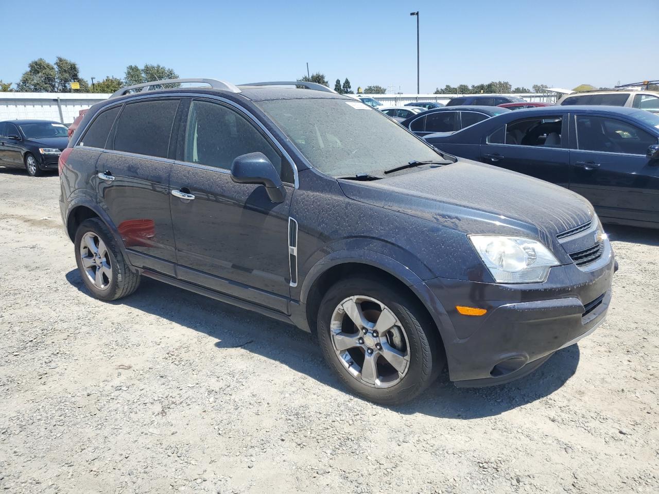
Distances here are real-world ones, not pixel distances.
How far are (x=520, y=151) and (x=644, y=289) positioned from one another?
2.69 meters

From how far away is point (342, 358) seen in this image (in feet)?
10.4

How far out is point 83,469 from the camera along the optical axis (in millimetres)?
2615

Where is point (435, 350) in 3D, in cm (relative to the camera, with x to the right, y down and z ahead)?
(58, 57, 281)

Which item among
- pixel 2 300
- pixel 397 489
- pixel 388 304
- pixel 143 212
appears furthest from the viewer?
pixel 2 300

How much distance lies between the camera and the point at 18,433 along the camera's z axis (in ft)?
9.55

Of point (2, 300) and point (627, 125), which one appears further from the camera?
point (627, 125)

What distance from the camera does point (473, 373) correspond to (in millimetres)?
2713

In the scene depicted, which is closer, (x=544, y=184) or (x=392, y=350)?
(x=392, y=350)

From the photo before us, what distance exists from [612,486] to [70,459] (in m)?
2.70

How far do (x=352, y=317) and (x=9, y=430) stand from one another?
6.82ft

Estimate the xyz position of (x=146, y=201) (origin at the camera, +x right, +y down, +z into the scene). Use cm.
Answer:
(-145, -36, 406)

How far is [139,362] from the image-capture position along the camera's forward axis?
3678 mm

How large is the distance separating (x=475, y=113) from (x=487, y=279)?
926cm

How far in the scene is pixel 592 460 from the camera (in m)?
2.56

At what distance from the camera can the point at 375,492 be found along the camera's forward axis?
2.40 m

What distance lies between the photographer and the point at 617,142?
623 cm

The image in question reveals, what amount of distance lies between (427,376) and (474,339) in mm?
369

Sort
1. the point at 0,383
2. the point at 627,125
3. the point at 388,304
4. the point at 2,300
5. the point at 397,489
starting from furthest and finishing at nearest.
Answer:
the point at 627,125 → the point at 2,300 → the point at 0,383 → the point at 388,304 → the point at 397,489

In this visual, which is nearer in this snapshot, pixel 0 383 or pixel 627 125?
pixel 0 383

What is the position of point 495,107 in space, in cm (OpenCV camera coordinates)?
(383, -321, 1180)

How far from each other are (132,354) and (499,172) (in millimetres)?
3071

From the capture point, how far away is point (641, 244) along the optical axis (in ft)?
20.1
